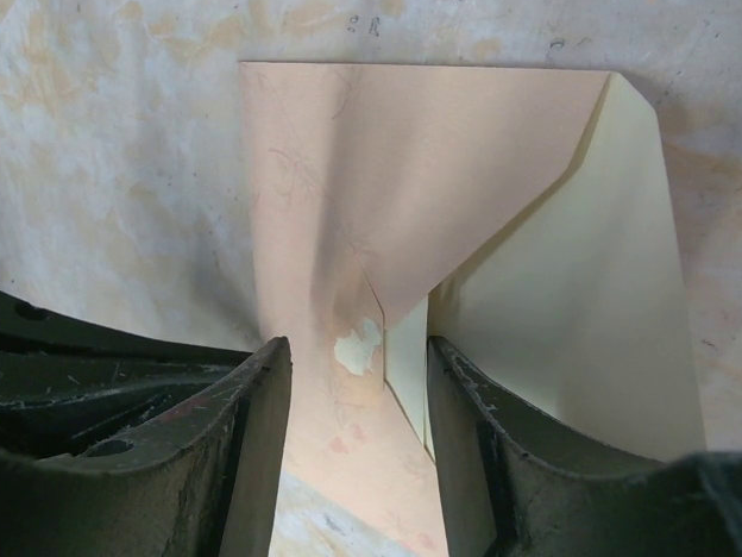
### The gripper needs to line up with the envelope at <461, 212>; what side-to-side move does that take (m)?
right 0.026

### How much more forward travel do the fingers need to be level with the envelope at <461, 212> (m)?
0.015

